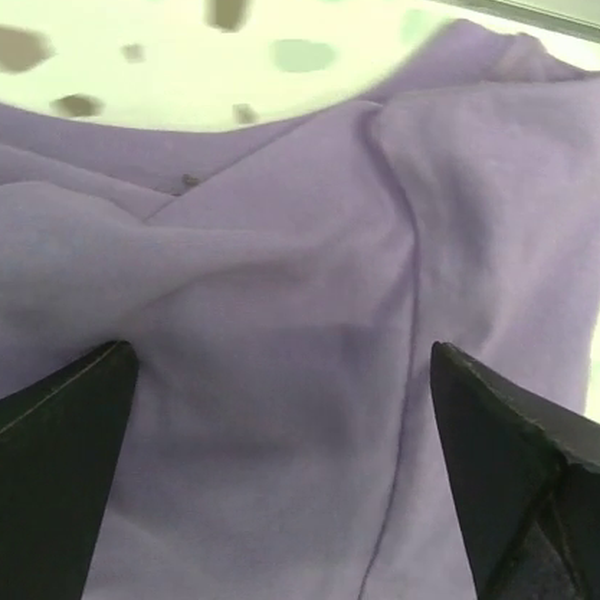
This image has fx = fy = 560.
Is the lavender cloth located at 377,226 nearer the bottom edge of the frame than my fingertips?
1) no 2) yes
1
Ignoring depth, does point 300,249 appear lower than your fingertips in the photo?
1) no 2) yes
1
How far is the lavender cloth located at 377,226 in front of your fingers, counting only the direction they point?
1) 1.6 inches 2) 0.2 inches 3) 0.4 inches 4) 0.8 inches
1
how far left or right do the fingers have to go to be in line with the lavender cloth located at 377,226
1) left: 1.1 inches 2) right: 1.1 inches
2
